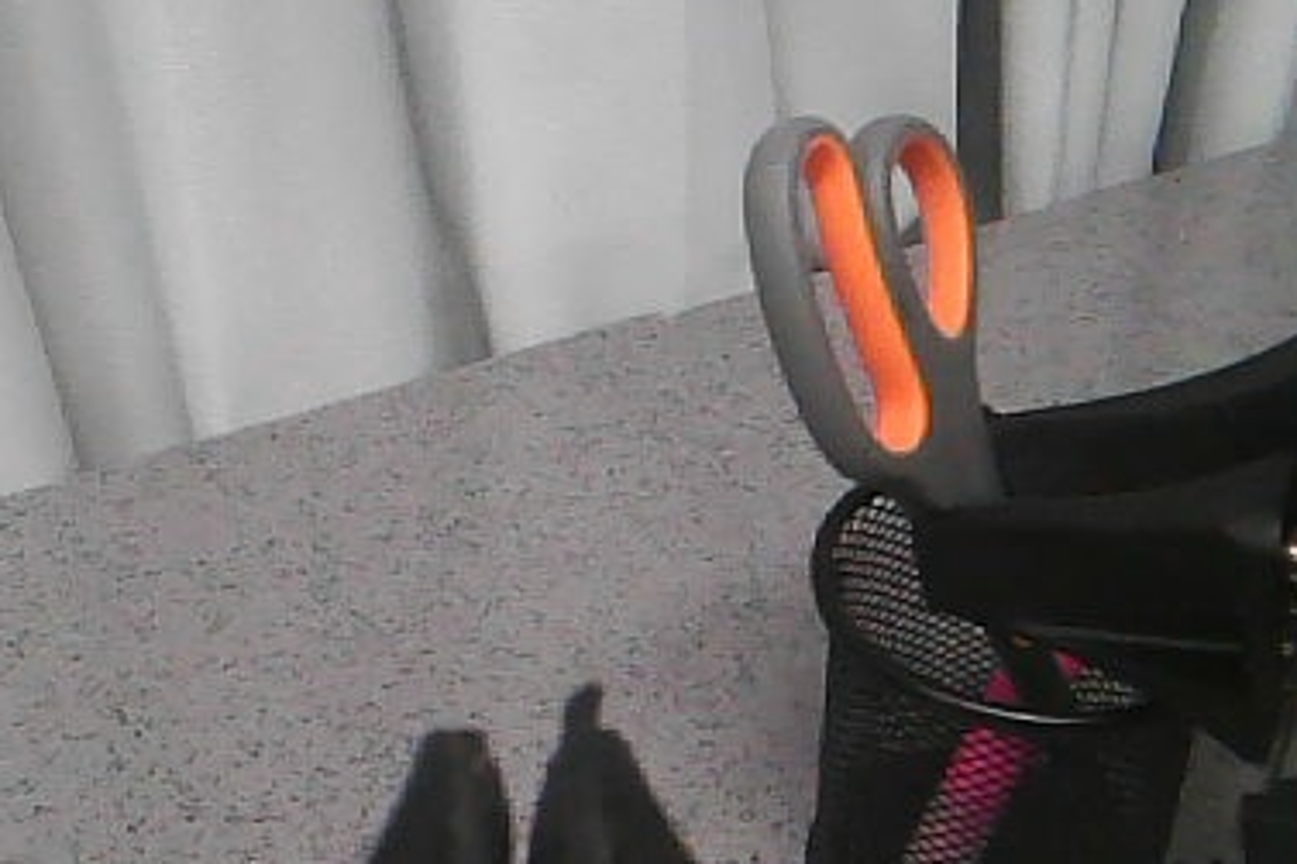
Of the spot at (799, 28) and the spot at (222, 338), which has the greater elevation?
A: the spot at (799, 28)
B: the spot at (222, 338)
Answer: A
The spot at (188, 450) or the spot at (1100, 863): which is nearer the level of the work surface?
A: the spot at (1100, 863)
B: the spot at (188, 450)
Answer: B
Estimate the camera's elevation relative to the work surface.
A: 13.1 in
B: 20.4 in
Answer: A
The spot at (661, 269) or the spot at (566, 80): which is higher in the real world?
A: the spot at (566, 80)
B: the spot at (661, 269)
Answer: A
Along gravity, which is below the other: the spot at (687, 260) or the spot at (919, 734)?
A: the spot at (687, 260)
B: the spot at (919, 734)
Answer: A
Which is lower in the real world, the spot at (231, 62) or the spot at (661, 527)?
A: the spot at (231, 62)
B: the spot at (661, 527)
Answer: B
